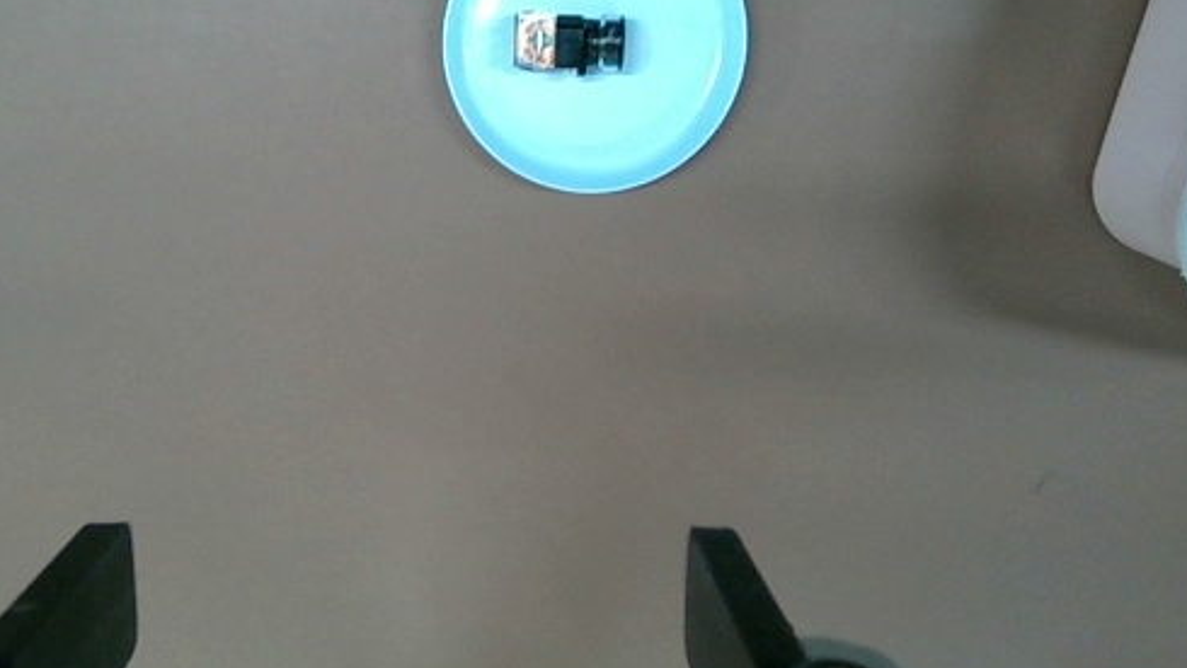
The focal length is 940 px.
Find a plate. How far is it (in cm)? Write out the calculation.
Pixel: (599, 139)
Edge pixels: (444, 39), (747, 39)
Size in the image = 747 − 444 = 303 px
Actual size ≈ 18.6 cm
Distance = focal length × actual size / size in the image = 940 × 18.6 / 303 = 57.7 cm
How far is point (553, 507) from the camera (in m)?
0.65
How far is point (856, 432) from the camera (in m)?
0.62
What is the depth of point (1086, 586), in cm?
61.9
